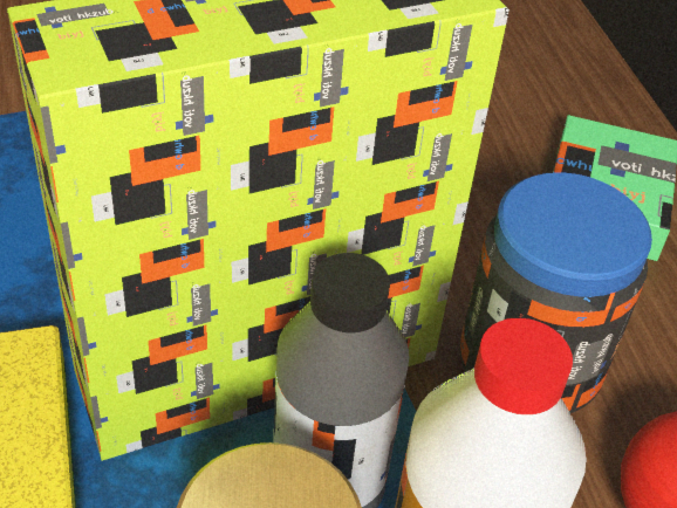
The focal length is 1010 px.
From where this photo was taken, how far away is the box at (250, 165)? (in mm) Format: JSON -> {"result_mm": 390}
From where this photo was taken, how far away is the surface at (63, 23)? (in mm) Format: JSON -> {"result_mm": 360}
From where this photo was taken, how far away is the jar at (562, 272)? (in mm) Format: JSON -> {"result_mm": 448}
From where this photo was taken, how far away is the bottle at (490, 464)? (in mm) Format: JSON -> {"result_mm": 340}
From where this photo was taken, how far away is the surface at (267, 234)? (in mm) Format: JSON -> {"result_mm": 421}
